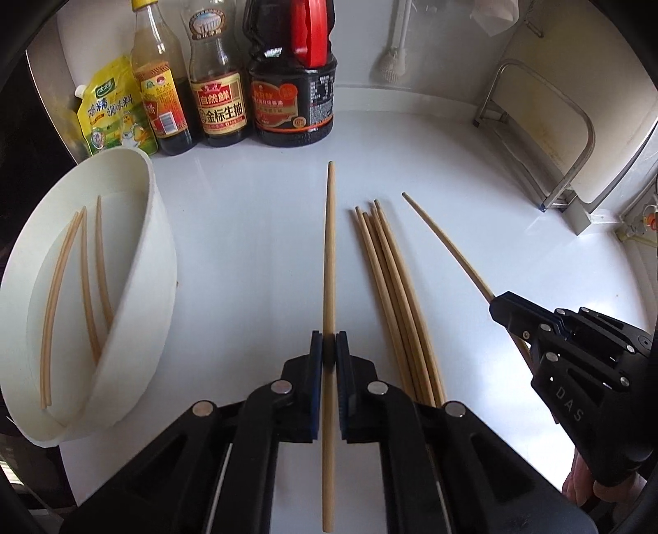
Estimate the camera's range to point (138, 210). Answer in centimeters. 19.5 cm
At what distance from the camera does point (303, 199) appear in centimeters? 23.4 cm
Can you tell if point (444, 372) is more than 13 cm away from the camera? Yep
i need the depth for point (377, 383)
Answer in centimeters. 8.1 cm
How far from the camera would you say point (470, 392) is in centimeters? 16.1 cm
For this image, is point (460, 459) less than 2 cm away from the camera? Nope
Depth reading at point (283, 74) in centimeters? 18.6 cm
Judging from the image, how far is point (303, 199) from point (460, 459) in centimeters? 23.1 cm
